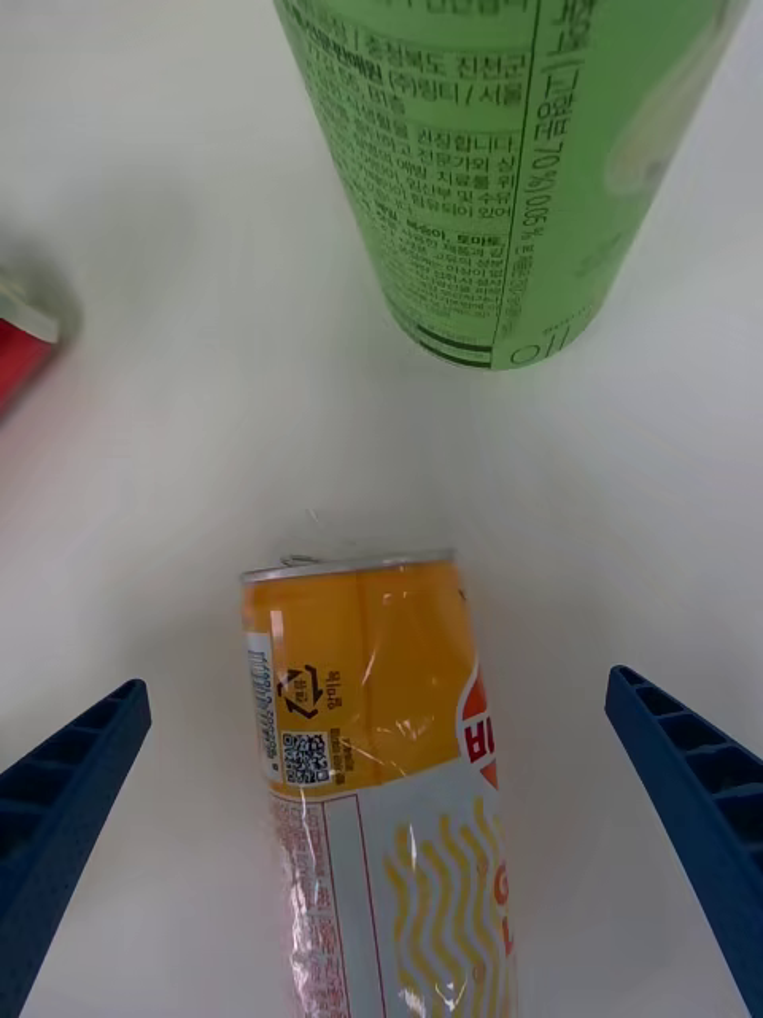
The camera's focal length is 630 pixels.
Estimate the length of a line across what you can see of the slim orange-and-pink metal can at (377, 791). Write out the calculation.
Actual size ~ 5.1 cm
Edges: (272, 806), (498, 775)
Size in pixels = sqrt((498 - 272)**2 + (806 - 775)**2) = 228 px
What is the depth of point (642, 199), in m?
0.105
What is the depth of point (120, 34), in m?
0.203
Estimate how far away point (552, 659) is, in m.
0.169
